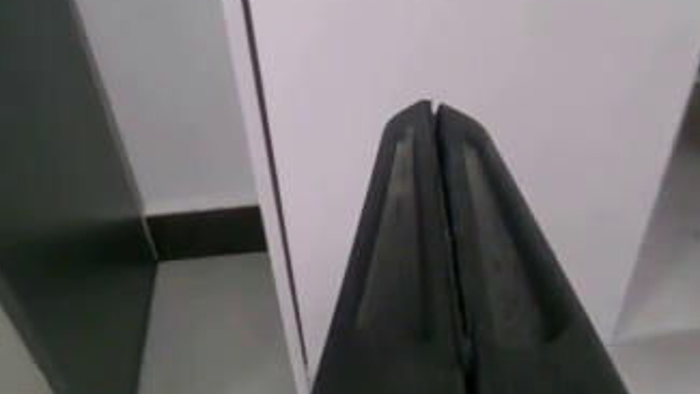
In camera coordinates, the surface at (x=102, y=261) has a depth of 0.676 meters.
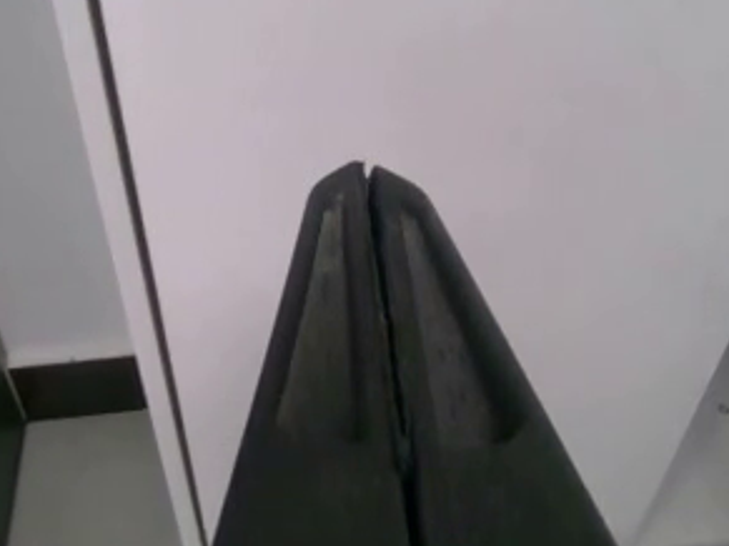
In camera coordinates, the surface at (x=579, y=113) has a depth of 0.293 meters.
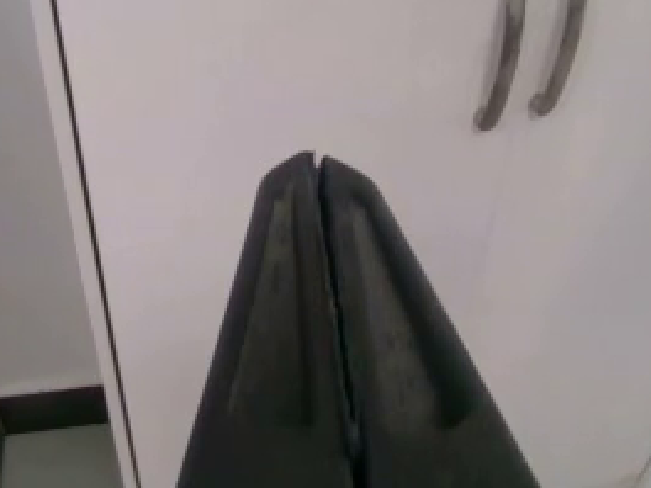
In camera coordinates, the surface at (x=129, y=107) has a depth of 0.436 meters.
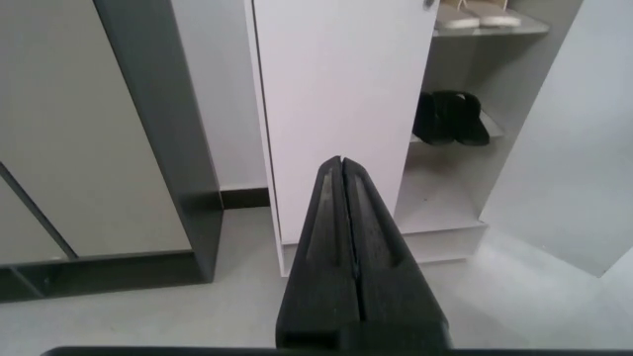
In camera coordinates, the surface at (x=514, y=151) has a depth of 0.645 meters.
